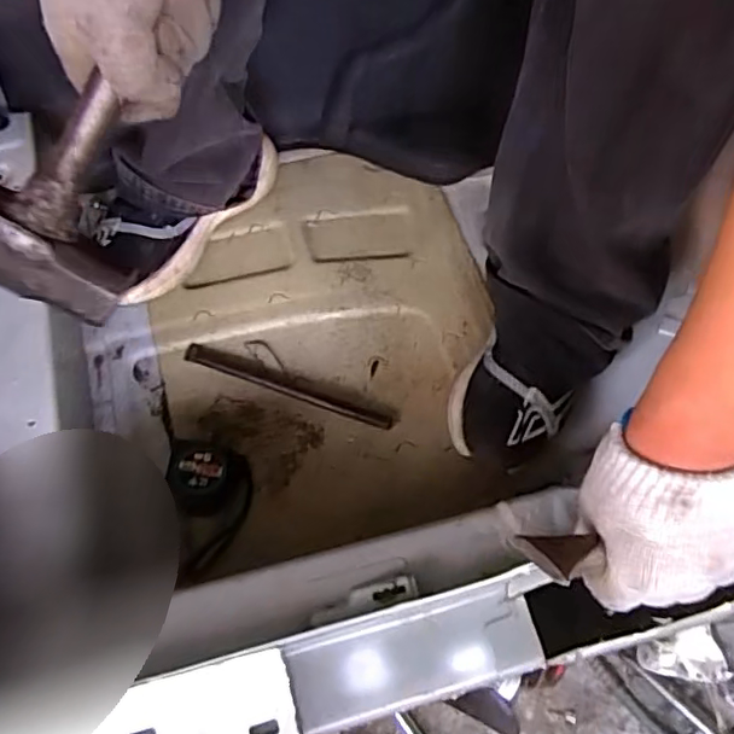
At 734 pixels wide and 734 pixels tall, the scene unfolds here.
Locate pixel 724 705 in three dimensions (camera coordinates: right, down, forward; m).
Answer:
(0.465, 0.440, 0.882)

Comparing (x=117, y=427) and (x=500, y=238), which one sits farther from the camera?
(x=117, y=427)

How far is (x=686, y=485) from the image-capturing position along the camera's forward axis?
35.1 cm

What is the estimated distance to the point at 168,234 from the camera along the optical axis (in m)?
0.706

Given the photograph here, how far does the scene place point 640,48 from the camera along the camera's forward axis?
0.430m

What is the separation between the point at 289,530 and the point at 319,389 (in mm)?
147

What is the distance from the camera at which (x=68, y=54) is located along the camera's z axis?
1.295 ft

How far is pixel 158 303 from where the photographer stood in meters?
0.719

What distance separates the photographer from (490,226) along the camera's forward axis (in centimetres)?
60.2

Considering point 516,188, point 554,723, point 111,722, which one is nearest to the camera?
point 111,722

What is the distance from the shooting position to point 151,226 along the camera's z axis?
2.309ft

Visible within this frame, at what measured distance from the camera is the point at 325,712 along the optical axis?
0.468 metres

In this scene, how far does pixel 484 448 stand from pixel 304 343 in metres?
0.228

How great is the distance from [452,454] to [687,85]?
36.5cm

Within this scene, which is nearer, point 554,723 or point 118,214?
point 118,214

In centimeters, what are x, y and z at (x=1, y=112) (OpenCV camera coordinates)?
(-39.8, -27.7, 74.0)

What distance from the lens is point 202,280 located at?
2.442ft

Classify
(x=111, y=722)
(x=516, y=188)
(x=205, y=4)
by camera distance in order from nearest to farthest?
(x=205, y=4), (x=111, y=722), (x=516, y=188)

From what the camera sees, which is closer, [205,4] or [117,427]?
[205,4]

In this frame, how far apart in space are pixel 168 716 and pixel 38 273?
11.99 inches

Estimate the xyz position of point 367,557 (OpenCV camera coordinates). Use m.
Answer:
(0.000, 0.143, 0.512)

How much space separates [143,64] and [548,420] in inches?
17.18

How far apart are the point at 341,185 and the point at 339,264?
0.115 metres
